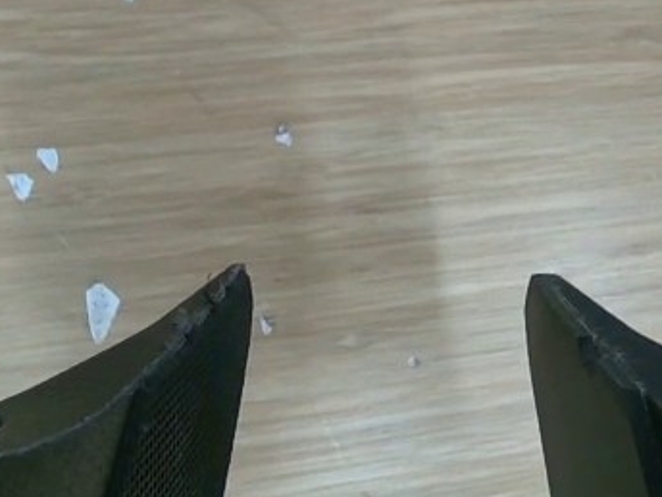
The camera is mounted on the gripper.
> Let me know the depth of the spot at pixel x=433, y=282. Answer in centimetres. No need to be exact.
23 centimetres.
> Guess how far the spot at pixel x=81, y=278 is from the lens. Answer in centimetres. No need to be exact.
22 centimetres.
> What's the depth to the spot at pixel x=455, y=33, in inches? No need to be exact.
9 inches.
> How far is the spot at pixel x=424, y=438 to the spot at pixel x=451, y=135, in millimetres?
93 millimetres.
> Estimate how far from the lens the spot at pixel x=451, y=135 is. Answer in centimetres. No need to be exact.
23 centimetres.
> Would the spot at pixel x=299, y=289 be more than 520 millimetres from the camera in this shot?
No.
